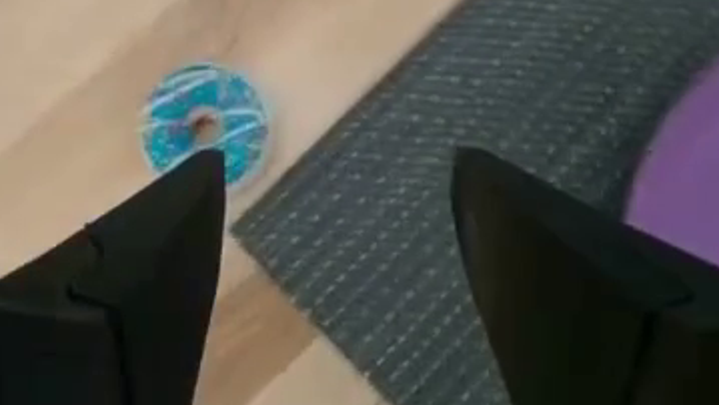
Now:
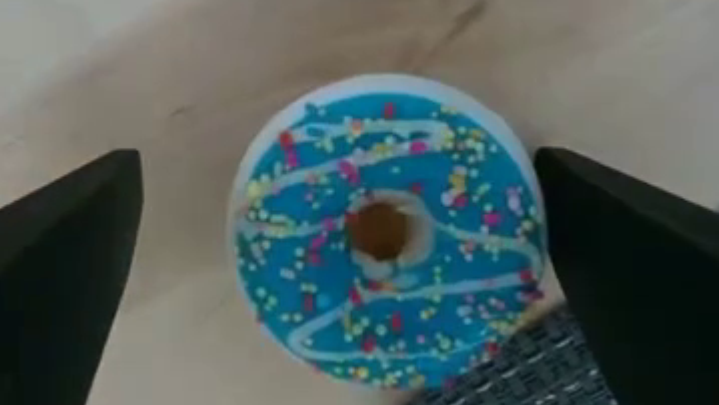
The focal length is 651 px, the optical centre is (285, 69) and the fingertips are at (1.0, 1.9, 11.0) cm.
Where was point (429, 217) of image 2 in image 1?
[219, 113]
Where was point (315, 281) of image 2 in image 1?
[174, 143]
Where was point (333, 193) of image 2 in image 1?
[178, 105]
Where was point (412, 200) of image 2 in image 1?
[209, 104]
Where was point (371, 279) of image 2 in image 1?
[200, 142]
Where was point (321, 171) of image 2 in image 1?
[171, 97]
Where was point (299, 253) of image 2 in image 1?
[165, 132]
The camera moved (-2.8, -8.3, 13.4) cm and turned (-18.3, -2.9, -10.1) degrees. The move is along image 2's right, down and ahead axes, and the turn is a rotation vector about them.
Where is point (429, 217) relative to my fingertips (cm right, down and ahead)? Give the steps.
Same point in image 1: (219, 113)
Lens distortion: small
Without the rotation = (219, 113) rotated by (18.3, 2.9, 10.1) degrees = (263, -107)
Shift in y = -107 - 217 = -324 px
Pixels from centre = -107 - 69 = -176 px
Depth = (focal length × move down - pixels from centre × move ahead) / shift = (651 × (-8.3) - (-176) × 13.4) / (-324) = (-5403.3 - (-2358.4)) / (-324) = -3044.9 / (-324) = 9.4 cm
Right of the camera = (x - centre x) × depth / focal length = (429 - 285) × 9.4 / 651 = 2.1 cm
Down from the camera = (y - centre y) × depth / focal length = (217 - 69) × 9.4 / 651 = 2.1 cm
From the fingertips = (right, down, depth) - fingertips = (2.1, 2.1, 9.4) - (1.0, 1.9, 11.0) = (1.1, 0.2, -1.6) cm
Between the fingers? yes
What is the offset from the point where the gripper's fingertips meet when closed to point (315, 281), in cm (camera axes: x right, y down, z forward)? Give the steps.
Same point in image 1: (174, 143)
Lens distortion: small
Without the rotation = (174, 143) rotated by (18.3, 2.9, 10.1) degrees = (213, -84)
Shift in y = -84 - 281 = -365 px
Pixels from centre = -84 - 69 = -153 px
Depth = (focal length × move down - pixels from centre × move ahead) / shift = (651 × (-8.3) - (-153) × 13.4) / (-365) = (-5403.3 - (-2050.2)) / (-365) = -3353.1 / (-365) = 9.2 cm
Right of the camera = (x - centre x) × depth / focal length = (315 - 285) × 9.2 / 651 = 0.4 cm
Down from the camera = (y - centre y) × depth / focal length = (281 - 69) × 9.2 / 651 = 3.0 cm
From the fingertips = (right, down, depth) - fingertips = (0.4, 3.0, 9.2) - (1.0, 1.9, 11.0) = (-0.6, 1.1, -1.8) cm
Between the fingers? yes
